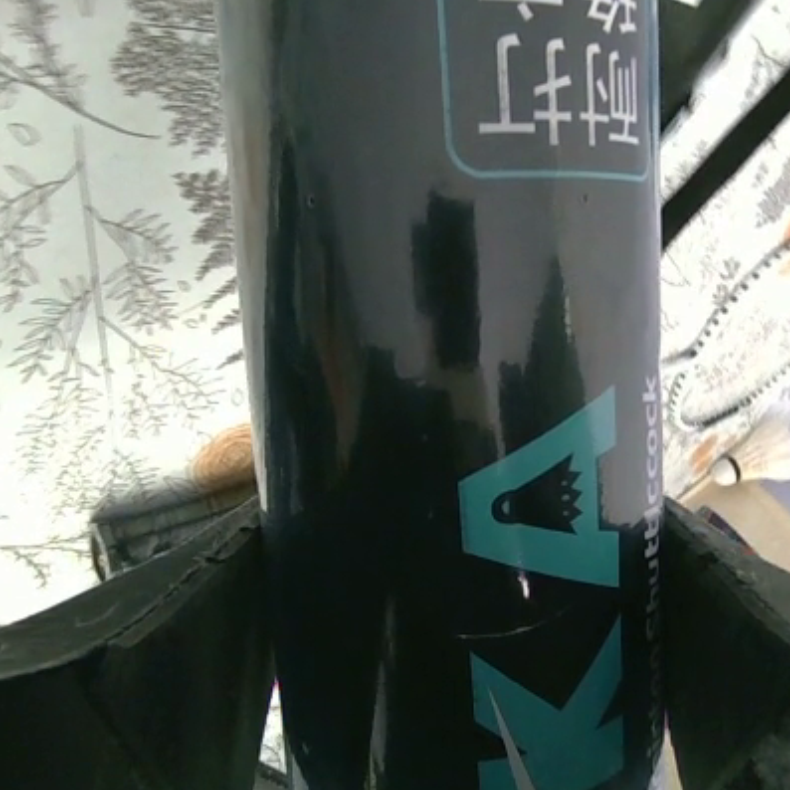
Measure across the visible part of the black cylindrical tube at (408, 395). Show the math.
True span ≈ 5.7 cm
Edge pixels: (253, 397), (659, 393)
Span in the image = √((659 - 253)² + (397 - 393)²) = 406 px
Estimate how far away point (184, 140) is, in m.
0.231
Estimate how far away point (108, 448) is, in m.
0.288
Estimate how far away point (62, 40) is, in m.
0.194
